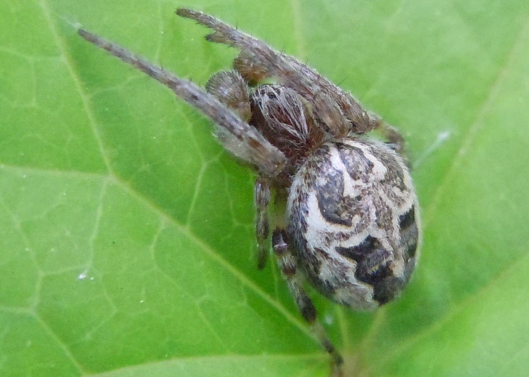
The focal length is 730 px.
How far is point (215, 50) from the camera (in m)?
0.030
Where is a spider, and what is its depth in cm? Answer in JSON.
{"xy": [308, 174], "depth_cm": 2.9}
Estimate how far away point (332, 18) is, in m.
0.030
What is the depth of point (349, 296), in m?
0.028
